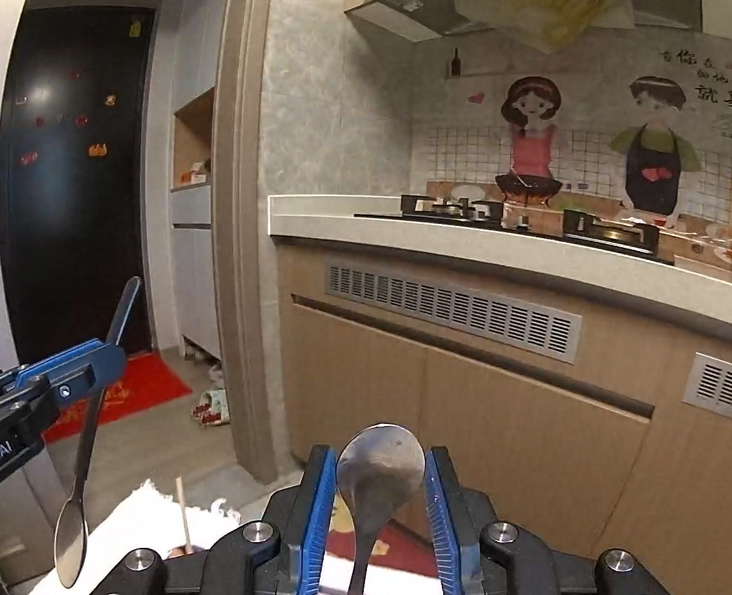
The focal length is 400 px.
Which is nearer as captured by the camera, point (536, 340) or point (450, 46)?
point (536, 340)

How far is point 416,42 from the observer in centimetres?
130.2

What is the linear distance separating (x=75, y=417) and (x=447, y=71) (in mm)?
2152

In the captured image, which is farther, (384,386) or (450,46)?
(450,46)

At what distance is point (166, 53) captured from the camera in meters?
1.80

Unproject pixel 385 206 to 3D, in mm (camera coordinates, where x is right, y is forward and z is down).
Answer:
(67, 1343, -315)

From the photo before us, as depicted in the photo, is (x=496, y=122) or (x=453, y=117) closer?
(x=496, y=122)

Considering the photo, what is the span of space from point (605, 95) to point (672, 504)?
1058mm

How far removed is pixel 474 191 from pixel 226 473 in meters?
1.28

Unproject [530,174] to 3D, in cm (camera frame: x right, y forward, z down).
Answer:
(50.3, 112.4, -39.6)

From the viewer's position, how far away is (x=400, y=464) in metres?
0.11

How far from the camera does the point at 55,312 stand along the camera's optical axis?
69.39 inches

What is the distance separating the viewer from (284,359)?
3.755 ft

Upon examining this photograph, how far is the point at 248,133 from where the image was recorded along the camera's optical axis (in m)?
0.94

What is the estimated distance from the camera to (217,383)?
1840mm

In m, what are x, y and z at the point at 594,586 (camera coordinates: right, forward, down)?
(0.046, 0.054, 0.056)

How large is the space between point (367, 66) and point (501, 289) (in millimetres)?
957

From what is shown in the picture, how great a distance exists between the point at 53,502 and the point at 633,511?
133.7 cm

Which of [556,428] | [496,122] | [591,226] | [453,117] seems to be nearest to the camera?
[556,428]

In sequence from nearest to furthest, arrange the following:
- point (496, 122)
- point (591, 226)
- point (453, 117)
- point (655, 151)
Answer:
point (591, 226) < point (655, 151) < point (496, 122) < point (453, 117)

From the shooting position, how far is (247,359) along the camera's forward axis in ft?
3.52

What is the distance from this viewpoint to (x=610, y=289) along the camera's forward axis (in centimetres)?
51.3

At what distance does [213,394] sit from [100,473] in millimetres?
625
